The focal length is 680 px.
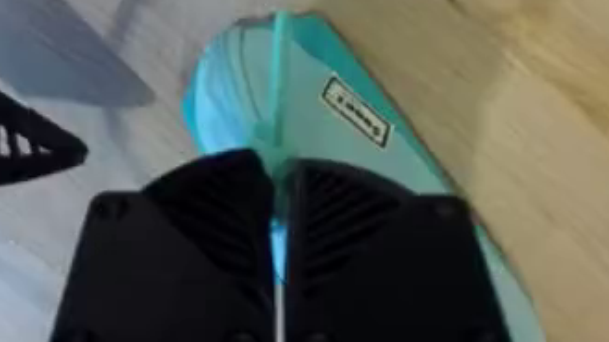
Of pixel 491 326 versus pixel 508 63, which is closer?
pixel 491 326

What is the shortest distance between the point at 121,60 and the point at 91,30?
1.9cm

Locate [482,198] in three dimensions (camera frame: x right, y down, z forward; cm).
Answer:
(8.4, 1.3, 32.7)

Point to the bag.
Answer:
[284,85]

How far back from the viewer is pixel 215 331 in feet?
0.359

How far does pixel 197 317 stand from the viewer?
11.2cm

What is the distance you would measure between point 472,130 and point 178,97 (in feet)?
0.447

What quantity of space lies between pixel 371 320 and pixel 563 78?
0.758 feet

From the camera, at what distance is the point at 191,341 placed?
0.107 m

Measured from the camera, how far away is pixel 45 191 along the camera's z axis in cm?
32.5

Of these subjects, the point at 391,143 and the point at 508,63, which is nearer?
the point at 391,143

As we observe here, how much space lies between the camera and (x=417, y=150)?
0.286m

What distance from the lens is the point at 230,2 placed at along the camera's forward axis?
0.963 ft

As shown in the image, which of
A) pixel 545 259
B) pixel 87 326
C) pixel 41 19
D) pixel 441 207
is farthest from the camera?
pixel 545 259

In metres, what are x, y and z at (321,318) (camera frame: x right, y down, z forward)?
(0.003, 0.024, 0.112)

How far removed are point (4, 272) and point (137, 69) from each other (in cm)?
12.8

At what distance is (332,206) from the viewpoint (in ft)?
0.478

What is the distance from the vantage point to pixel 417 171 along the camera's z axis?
0.888ft
